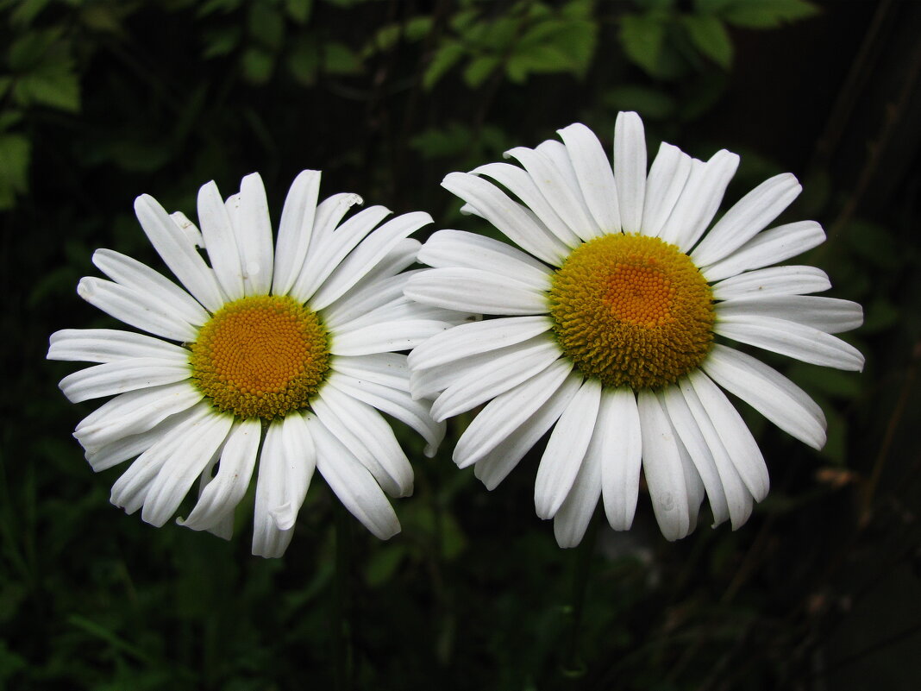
Q: Tell me how far into the scene the orange disc floret seen at (632, 310) sits, measured from the camera. In centimetres, please. Number only.
A: 13
Q: From the camera, how far is the surface at (278, 521)? In centimetres, please. Number only.
A: 11
Q: Could you work out the distance between the surface at (217, 326) and the leaf in background seen at (642, 40)? In centimetres, please. Number only.
A: 10
